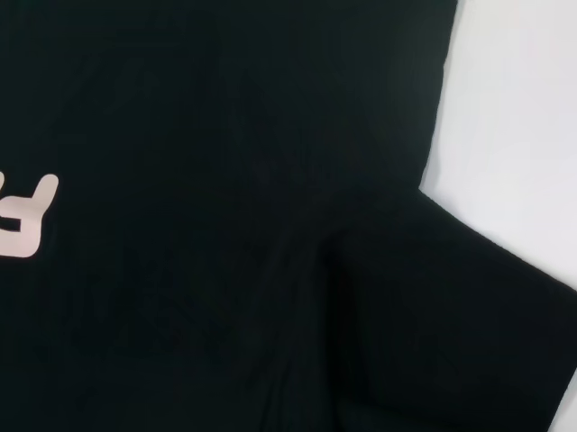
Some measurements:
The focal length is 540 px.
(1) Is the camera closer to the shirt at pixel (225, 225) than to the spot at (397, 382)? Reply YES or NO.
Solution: NO
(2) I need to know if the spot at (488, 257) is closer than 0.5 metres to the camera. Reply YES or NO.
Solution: YES
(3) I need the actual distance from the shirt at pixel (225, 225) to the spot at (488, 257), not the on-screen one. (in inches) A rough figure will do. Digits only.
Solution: 5
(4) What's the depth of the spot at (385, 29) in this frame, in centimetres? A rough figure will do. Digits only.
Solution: 27
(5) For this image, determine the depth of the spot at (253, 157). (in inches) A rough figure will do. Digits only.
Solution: 10
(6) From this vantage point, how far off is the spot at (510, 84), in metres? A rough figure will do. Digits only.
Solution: 0.24
